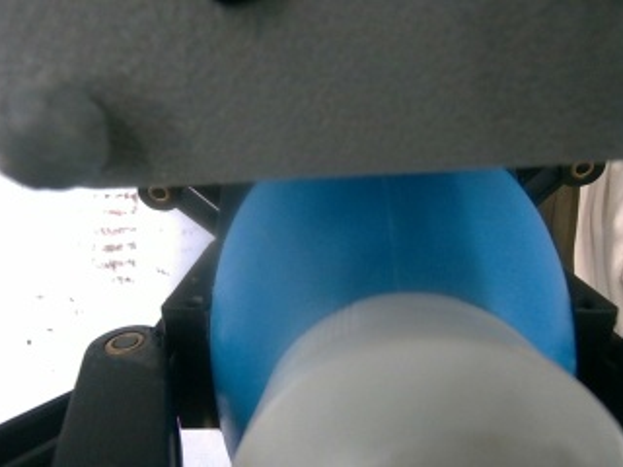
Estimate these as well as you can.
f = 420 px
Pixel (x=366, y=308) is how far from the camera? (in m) 0.071
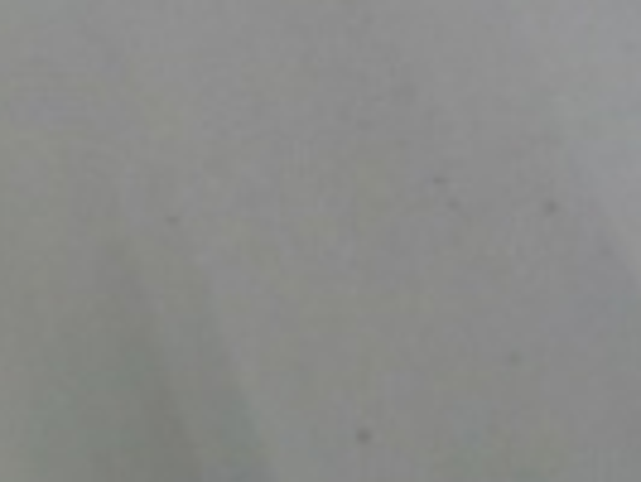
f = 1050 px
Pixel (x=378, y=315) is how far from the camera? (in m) 0.222
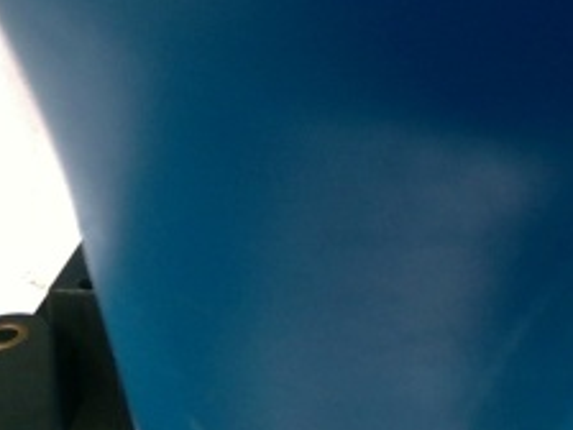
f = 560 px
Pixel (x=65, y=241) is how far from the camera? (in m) 0.207
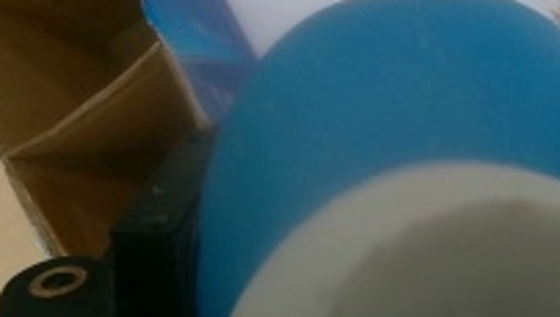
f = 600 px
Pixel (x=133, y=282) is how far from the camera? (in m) 0.088
